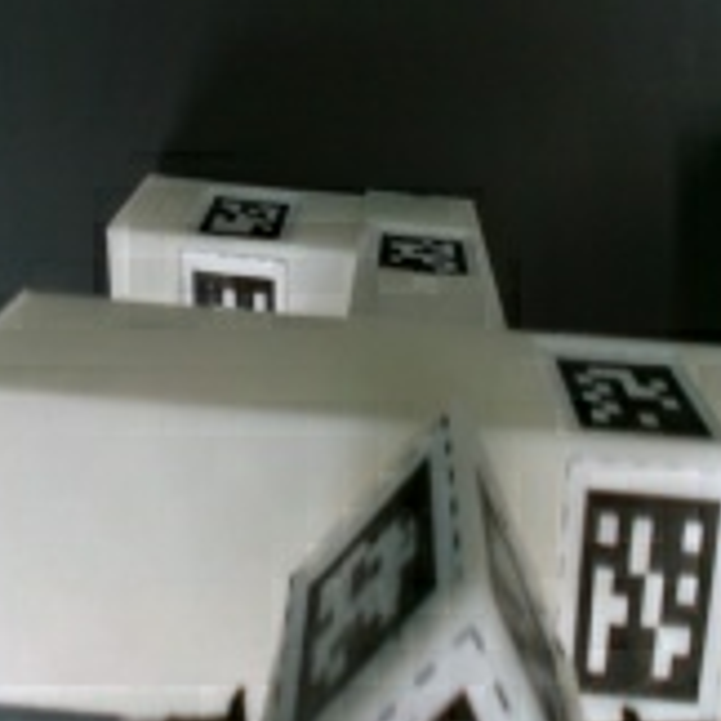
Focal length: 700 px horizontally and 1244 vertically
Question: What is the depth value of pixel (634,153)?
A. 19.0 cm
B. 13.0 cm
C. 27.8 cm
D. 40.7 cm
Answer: A

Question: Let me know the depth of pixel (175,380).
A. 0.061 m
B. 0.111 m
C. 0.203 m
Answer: B

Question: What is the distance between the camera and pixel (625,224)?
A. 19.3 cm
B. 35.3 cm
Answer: A

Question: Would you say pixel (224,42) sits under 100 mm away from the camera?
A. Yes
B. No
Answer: B

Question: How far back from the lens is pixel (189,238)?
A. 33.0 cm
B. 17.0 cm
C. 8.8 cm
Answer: B

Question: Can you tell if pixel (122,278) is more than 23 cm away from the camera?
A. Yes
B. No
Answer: B

